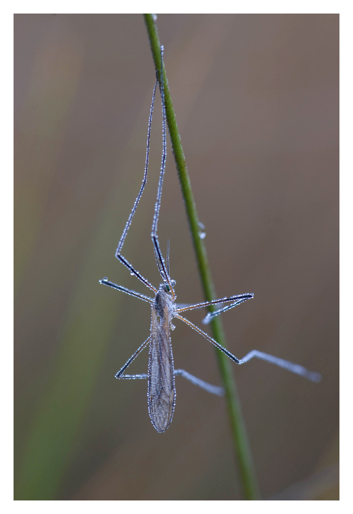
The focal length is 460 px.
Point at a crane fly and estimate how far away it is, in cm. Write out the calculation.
Pixel: (170, 309)
Edge pixels: (162, 46), (167, 425)
Span in the image = sqrt((167 - 162)^2 + (425 - 46)^2) = 379 px
True span ≈ 4.6 cm
Depth = focal length * true span / span in the image = 460 * 4.6 / 379 = 5.6 cm
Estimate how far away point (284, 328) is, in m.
0.082
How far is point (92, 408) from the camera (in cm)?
7.3
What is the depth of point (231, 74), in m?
0.082
